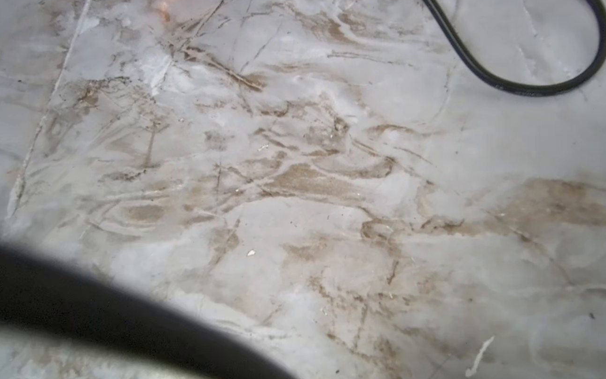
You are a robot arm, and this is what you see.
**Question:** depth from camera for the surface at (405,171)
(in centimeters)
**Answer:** 15.5cm

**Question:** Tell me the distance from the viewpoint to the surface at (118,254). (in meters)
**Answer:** 0.183m

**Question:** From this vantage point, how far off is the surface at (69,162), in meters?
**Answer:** 0.228m

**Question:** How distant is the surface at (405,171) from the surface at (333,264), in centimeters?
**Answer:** 5.6cm

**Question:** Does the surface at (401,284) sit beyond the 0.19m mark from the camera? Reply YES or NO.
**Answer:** NO

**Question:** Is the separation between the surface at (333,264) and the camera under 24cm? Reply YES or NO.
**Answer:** YES

